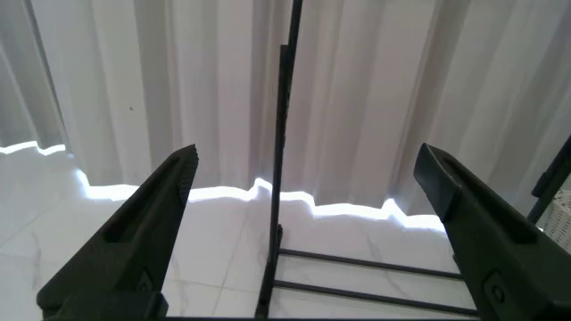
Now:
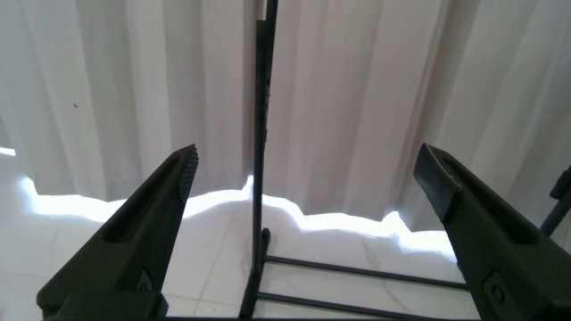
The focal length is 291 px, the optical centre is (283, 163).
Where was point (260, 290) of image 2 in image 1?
[276, 278]
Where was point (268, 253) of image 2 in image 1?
[282, 247]
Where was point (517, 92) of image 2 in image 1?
[507, 100]
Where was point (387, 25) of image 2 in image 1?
[390, 41]
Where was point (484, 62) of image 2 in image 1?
[476, 74]
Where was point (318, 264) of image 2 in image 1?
[326, 256]
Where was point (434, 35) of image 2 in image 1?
[432, 49]
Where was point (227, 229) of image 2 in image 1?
[243, 225]
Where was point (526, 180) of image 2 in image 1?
[516, 180]
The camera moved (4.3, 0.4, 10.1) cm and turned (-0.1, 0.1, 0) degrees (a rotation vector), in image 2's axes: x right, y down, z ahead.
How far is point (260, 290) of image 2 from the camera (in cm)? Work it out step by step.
Same point in image 1: (276, 278)
Lens distortion: small
Without the rotation = (276, 278) rotated by (0.1, -0.1, 0) degrees = (275, 277)
Shift in x = 275 - 260 = 15 px
Pixels from centre = 275 - 283 = -8 px
Depth = (focal length * move right - pixels from centre * move ahead) / shift = (291 * 4.3 - (-8) * 10.1) / 15 = (1251.3 - (-80.8)) / 15 = 1332.1 / 15 = 88.8 cm
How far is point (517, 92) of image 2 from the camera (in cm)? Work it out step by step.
Same point in image 1: (507, 100)
Lens distortion: small
Without the rotation = (507, 100) rotated by (0.1, -0.1, 0) degrees = (506, 100)
Shift in x = 506 - 517 = -11 px
Pixels from centre = 506 - 283 = 223 px
Depth = (focal length * move right - pixels from centre * move ahead) / shift = (291 * 4.3 - 223 * 10.1) / (-11) = (1251.3 - 2252.3) / (-11) = -1001 / (-11) = 91.0 cm
